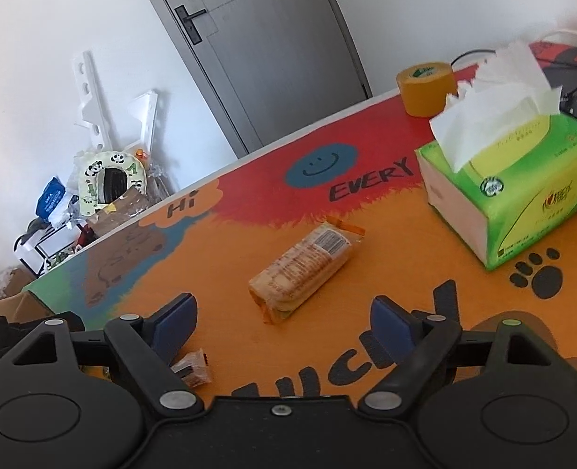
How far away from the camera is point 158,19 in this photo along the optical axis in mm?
1459

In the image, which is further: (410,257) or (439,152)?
(410,257)

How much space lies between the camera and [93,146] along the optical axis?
1.68 metres

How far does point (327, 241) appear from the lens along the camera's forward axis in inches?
10.98

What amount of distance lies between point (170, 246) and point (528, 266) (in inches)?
15.46

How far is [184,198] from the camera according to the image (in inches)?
20.57

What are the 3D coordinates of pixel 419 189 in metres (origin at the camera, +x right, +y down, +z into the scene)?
(0.125, -0.042, 0.315)

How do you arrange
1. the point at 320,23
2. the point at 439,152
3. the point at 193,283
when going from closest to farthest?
the point at 439,152 < the point at 193,283 < the point at 320,23

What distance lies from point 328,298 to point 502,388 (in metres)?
0.21

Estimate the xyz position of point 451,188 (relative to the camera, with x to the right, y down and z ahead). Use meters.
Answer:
(0.112, -0.031, 0.220)

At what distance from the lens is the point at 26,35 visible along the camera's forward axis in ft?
4.24

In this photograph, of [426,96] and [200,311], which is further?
[426,96]

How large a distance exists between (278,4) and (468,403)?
192.2cm

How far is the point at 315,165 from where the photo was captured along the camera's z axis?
42.9 cm

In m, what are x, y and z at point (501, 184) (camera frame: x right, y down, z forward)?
(0.132, -0.029, 0.186)

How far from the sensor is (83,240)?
1.82 metres

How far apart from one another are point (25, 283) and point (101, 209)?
120.8 cm

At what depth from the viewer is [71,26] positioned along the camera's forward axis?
1353 mm

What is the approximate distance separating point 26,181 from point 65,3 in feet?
3.73

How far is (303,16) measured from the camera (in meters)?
1.59

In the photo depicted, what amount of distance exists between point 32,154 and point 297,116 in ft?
5.42

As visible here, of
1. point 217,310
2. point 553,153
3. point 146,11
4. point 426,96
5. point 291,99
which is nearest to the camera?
point 553,153
